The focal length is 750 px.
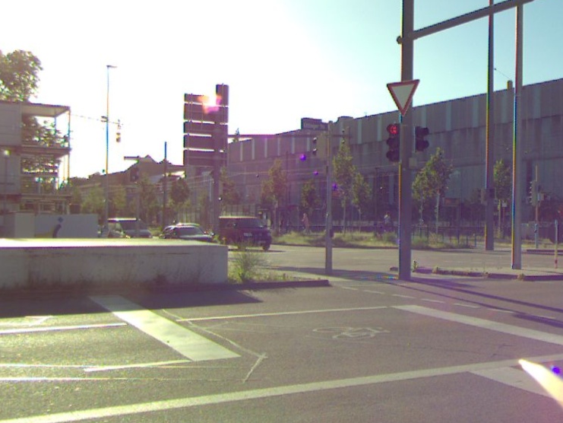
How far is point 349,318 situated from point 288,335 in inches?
55.1

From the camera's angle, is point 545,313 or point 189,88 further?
point 189,88

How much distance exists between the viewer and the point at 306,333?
27.7 feet

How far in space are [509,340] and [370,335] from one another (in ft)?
5.09

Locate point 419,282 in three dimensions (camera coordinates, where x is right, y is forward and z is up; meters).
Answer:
(2.66, 14.21, -1.32)

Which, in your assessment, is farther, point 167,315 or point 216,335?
point 167,315

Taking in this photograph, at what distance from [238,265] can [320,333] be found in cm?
583

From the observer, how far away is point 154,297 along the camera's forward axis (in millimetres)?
11436

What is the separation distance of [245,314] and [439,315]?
8.51 feet

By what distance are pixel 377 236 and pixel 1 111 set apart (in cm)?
2412

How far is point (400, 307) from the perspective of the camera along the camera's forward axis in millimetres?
10713

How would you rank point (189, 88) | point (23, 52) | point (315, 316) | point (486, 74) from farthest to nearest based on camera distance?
point (23, 52)
point (486, 74)
point (189, 88)
point (315, 316)

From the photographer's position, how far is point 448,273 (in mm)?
16092

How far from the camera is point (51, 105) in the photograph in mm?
51774

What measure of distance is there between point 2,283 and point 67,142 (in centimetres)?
3756

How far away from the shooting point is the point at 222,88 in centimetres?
3385

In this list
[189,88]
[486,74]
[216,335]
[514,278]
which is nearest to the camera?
[216,335]

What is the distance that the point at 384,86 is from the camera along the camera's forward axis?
16.4 metres

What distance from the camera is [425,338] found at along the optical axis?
8.30m

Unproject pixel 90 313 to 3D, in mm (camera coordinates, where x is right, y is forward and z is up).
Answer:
(-2394, 9872, -1249)

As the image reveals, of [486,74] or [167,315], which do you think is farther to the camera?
[486,74]

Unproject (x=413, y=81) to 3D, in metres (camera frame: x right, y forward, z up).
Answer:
(2.83, 15.76, 2.65)

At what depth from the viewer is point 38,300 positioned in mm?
11399
